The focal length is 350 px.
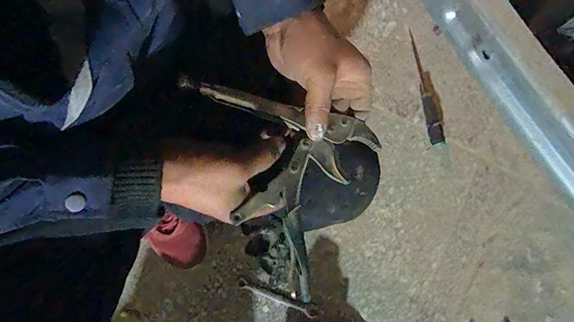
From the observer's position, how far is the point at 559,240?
69.4 centimetres

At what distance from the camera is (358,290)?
67.3cm

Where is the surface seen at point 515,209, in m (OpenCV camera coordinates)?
(0.467, 0.098, 0.710)

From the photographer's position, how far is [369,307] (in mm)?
667

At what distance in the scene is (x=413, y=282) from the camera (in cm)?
67.8

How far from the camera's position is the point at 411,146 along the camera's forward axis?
2.414 feet

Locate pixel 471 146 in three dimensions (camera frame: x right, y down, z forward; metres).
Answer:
(0.394, -0.032, 0.740)

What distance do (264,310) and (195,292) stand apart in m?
0.14

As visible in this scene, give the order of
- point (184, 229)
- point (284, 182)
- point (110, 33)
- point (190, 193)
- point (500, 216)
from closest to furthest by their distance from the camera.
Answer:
point (110, 33) < point (190, 193) < point (284, 182) < point (184, 229) < point (500, 216)

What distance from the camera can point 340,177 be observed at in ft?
1.20

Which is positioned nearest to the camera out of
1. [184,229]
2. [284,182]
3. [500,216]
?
[284,182]

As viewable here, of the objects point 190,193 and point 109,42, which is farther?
point 190,193

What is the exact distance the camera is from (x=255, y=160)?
324 millimetres

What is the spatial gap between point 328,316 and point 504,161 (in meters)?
0.48

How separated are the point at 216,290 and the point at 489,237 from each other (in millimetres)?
555

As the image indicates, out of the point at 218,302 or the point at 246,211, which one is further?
the point at 218,302

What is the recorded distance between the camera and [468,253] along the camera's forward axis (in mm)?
695

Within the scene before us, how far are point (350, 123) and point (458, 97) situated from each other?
49.8 centimetres

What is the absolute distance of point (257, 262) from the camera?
2.205 feet

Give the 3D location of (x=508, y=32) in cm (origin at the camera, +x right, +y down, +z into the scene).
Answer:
(19.6, -11.4, 30.7)

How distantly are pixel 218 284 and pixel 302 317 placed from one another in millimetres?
172

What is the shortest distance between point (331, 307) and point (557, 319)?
436 millimetres

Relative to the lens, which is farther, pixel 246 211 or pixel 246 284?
pixel 246 284
